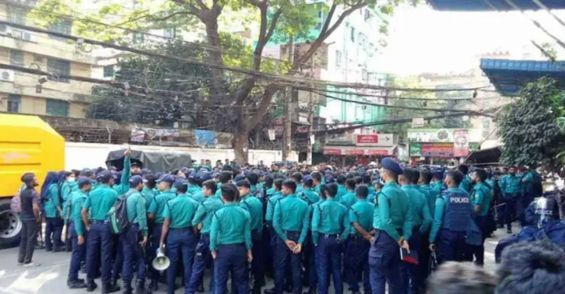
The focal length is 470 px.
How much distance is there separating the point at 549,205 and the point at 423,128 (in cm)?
3697

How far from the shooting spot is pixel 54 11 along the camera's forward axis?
17.5 metres

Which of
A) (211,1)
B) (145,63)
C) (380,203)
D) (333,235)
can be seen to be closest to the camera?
(380,203)

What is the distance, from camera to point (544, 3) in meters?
8.40

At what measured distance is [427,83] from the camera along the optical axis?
58.8 meters

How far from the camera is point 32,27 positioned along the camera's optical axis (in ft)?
35.4

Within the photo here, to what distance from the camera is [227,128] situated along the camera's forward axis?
28203 millimetres

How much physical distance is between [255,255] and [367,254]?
5.82ft

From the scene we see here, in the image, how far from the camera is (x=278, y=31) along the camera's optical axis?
21.3 m

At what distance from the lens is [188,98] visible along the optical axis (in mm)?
24734

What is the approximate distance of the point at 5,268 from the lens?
8703mm

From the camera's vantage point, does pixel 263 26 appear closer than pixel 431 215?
No

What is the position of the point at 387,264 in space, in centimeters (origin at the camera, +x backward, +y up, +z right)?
(-567, -142, 127)

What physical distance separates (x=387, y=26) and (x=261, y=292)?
15877 mm

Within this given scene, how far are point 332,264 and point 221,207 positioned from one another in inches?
74.3

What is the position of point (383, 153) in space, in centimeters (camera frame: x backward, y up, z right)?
(-3509, -46, 751)

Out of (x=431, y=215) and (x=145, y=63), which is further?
(x=145, y=63)

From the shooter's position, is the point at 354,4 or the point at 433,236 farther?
the point at 354,4

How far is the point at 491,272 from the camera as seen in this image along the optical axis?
6.25ft

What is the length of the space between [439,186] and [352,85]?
8944 mm

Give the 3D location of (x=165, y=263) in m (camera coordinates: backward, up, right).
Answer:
(-6.76, -1.68, -1.67)

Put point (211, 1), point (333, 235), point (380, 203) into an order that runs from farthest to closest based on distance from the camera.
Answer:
point (211, 1) > point (333, 235) > point (380, 203)

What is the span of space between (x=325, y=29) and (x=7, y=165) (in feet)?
45.9
